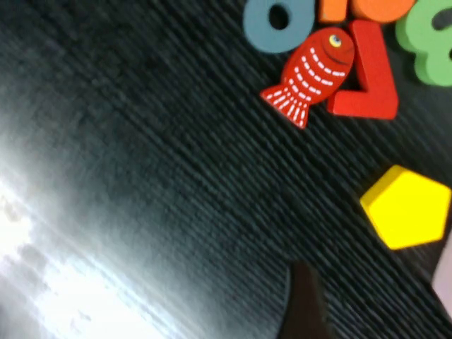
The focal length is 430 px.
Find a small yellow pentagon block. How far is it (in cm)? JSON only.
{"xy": [405, 206], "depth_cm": 18.4}
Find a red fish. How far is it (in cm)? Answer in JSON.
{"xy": [318, 67], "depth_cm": 17.4}
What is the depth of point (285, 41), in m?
0.17
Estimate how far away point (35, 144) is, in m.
0.19
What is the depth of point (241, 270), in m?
0.21
